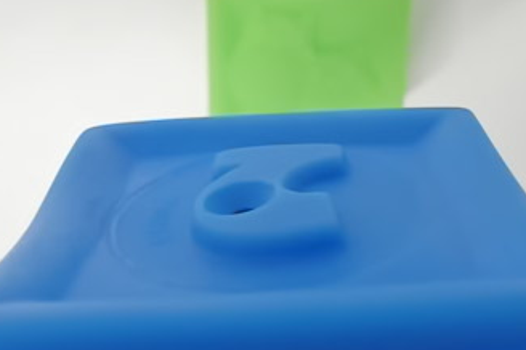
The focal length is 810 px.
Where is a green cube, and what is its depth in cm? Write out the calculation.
Location: (305, 32)
Opposite edges: (209, 35), (408, 35)
Apparent span = 408 - 209 = 199 px
True span: about 5.3 cm
Depth = focal length * true span / apparent span = 810 * 5.3 / 199 = 21.6 cm
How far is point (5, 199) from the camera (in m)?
0.29
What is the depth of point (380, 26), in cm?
21.8
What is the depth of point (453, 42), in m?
0.27
